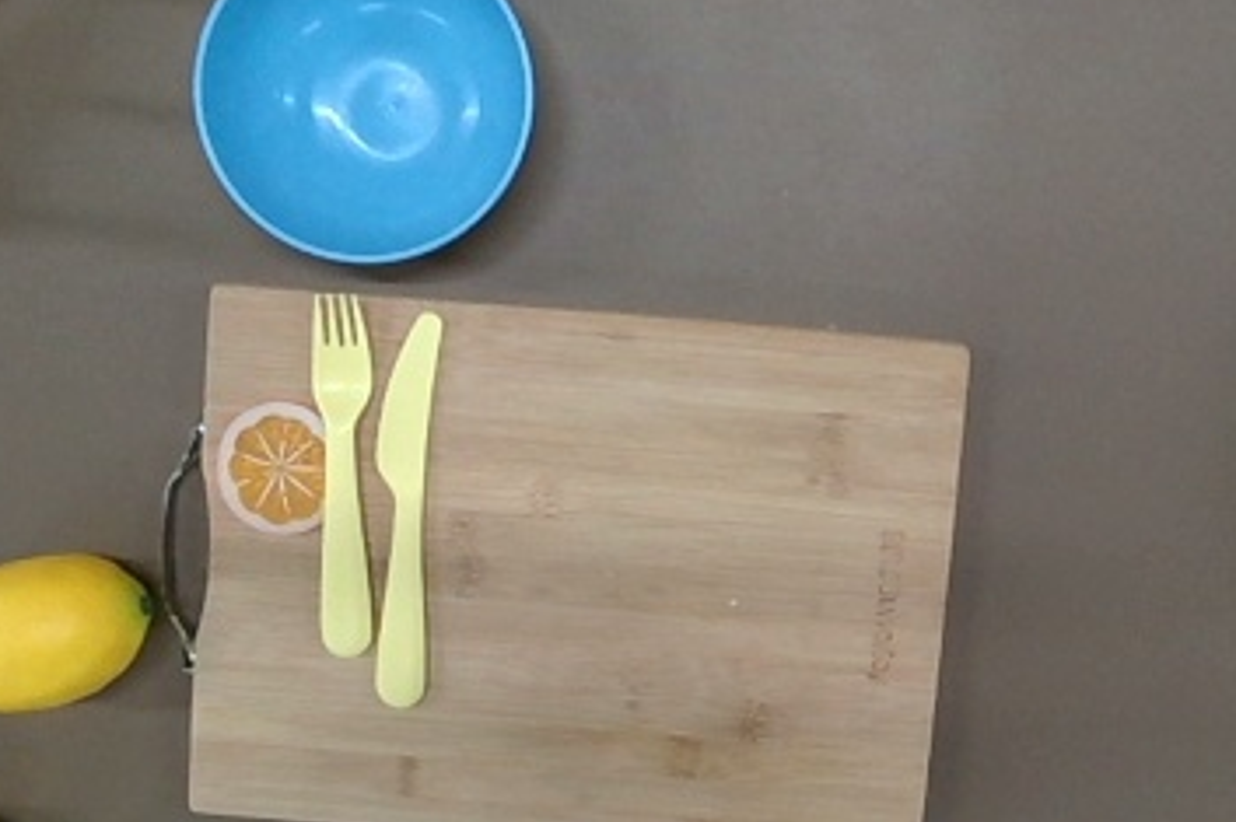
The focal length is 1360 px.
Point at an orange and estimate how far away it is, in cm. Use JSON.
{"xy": [271, 445], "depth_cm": 58.7}
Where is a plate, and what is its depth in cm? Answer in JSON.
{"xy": [365, 64], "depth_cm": 57.4}
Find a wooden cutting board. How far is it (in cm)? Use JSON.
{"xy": [684, 519], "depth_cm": 59.6}
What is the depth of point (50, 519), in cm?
60.6
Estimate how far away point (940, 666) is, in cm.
61.8
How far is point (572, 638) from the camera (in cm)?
60.0
